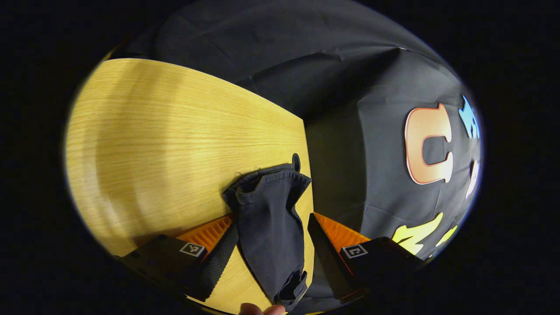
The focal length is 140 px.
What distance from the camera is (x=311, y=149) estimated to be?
417 millimetres

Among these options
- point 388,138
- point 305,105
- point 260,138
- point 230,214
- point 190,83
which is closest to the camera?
point 190,83

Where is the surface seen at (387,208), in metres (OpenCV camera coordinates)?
(0.335, 0.169, 0.313)

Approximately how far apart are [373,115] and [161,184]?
17.49 inches

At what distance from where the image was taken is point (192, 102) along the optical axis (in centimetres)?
9.5

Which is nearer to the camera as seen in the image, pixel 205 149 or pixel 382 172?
pixel 205 149

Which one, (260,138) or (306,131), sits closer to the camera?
(260,138)

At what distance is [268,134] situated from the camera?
215mm

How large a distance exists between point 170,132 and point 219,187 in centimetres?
7.3

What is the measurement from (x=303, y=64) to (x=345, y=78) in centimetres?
13.8

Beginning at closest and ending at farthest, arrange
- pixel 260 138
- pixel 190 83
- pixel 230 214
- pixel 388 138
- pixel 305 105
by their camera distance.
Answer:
pixel 190 83 → pixel 230 214 → pixel 260 138 → pixel 388 138 → pixel 305 105

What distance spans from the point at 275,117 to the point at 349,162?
0.825 ft

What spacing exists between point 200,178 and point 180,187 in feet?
0.068

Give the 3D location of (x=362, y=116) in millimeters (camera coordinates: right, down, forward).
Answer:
(230, -136, 319)

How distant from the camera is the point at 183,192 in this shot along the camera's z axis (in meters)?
0.088

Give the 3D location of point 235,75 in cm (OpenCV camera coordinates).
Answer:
(-14.0, -30.9, 35.4)

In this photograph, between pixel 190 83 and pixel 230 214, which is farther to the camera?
pixel 230 214

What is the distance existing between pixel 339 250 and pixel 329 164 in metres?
0.343

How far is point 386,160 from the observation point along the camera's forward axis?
1.005ft

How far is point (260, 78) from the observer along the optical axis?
0.396 metres

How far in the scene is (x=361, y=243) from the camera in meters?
0.066

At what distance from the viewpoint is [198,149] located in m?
0.105

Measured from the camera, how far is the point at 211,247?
70mm
